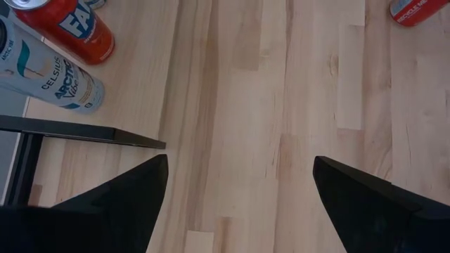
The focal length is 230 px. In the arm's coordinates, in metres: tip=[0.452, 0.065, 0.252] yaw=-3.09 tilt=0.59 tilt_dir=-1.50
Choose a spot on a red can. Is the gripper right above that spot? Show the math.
Red can: pixel (410, 10)
Spot straight below the gripper: (236, 179)
Gap right in the image ~ 0.288 m
Gap up in the image ~ 0.266 m
Image right, in the arm's axes = (cos(yaw), sin(yaw)) = (cos(-3.09), sin(-3.09)) = (-0.999, -0.052)
Image up, in the arm's axes = (-sin(yaw), cos(yaw)) = (0.052, -0.999)
Move = gap right * image right + gap up * image up = 0.288 * (-0.999, -0.052) + 0.266 * (0.052, -0.999) = (-0.274, -0.281) m
Target = tip + move = (0.452, 0.065) + (-0.274, -0.281) = (0.178, -0.216) m
Distance to move = sqrt((-0.274)**2 + (-0.281)**2) = 0.392 m
Lined up (within 0.02 m)? 0.392 >= 0.02, so no
